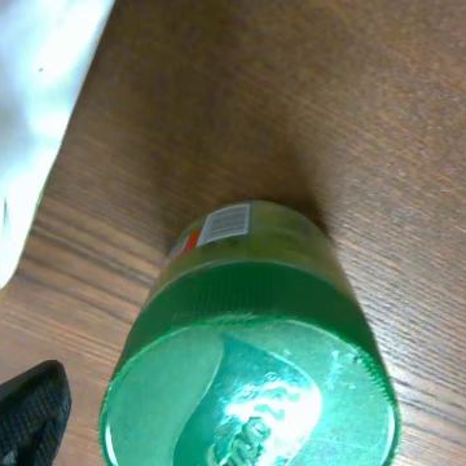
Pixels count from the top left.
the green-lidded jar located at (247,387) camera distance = 3 inches.
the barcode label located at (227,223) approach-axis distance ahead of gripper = 2 inches.
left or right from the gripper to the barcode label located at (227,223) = Left.
